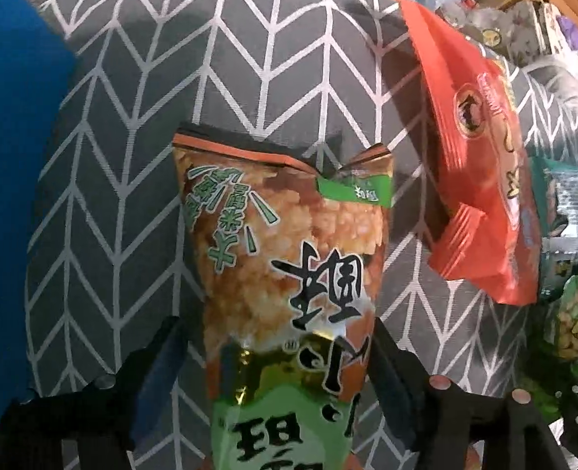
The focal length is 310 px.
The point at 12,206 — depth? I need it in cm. 8 centimeters.
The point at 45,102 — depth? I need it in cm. 9 centimeters.
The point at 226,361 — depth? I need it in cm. 8 centimeters.
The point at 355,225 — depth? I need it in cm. 9 centimeters.
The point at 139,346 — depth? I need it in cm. 11 centimeters.
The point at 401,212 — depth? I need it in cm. 14 centimeters.
